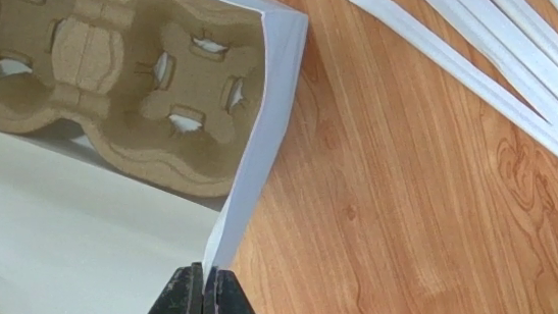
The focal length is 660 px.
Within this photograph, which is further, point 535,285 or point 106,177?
point 535,285

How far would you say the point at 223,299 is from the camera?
0.12 meters

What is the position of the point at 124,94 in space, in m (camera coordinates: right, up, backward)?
(-0.084, 0.034, -0.355)

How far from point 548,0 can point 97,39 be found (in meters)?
0.26

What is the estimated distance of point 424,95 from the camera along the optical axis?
40.3 cm

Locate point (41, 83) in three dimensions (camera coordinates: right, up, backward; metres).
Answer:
(-0.137, 0.043, -0.369)

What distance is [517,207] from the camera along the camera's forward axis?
1.363 feet

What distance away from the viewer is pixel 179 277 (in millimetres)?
134

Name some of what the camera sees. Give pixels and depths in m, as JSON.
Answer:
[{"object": "brown cup carrier", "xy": [79, 49], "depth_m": 0.350}]

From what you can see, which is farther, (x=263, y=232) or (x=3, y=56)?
(x=263, y=232)

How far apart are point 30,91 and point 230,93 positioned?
0.373ft

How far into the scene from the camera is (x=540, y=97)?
1.324 feet

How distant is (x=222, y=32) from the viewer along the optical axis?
1.164ft

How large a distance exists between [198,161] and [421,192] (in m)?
0.14

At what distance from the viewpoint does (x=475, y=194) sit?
413mm

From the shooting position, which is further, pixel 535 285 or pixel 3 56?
pixel 535 285

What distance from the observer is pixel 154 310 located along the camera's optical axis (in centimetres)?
11.1

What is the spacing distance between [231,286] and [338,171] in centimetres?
28.4
